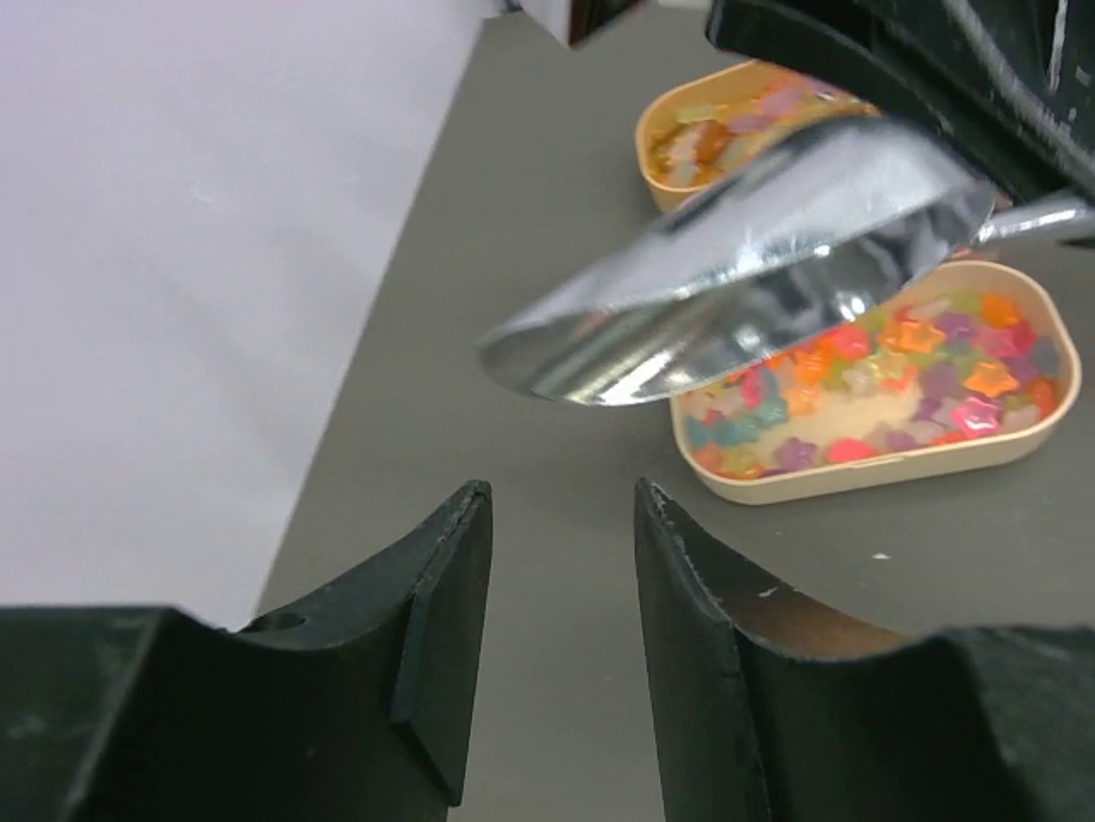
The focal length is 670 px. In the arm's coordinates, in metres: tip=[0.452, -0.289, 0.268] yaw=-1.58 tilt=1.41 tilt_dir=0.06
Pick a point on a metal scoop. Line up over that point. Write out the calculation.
Metal scoop: at (852, 206)
Where the gripper would land: (760, 665)
Gap right in the image ≈ 0.071 m
Gap up in the image ≈ 0.038 m
Image right, in the arm's axes = (cos(yaw), sin(yaw)) = (cos(-1.58), sin(-1.58)) = (-0.009, -1.000)
Image up, in the arm's axes = (-sin(yaw), cos(yaw)) = (1.000, -0.009)
Move = gap right × image right + gap up × image up = 0.071 × (-0.009, -1.000) + 0.038 × (1.000, -0.009) = (0.037, -0.071) m
Target = tip + move = (0.452, -0.289) + (0.037, -0.071) = (0.489, -0.360) m
Length of the move = √(0.037² + (-0.071)²) = 0.080 m
Already lined up (within 0.02 m)? 0.080 ≥ 0.02, so no
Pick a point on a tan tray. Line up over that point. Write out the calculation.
Tan tray: at (976, 274)
Where the gripper would land: (760, 665)
Gap right in the image ≈ 0.143 m
Gap up in the image ≈ 0.177 m
Image right, in the arm's axes = (cos(yaw), sin(yaw)) = (cos(-1.58), sin(-1.58)) = (-0.009, -1.000)
Image up, in the arm's axes = (-sin(yaw), cos(yaw)) = (1.000, -0.009)
Move = gap right × image right + gap up × image up = 0.143 × (-0.009, -1.000) + 0.177 × (1.000, -0.009) = (0.176, -0.145) m
Target = tip + move = (0.452, -0.289) + (0.176, -0.145) = (0.628, -0.434) m
Length of the move = √(0.176² + (-0.145)²) = 0.228 m
Already lined up (within 0.02 m)? 0.228 ≥ 0.02, so no
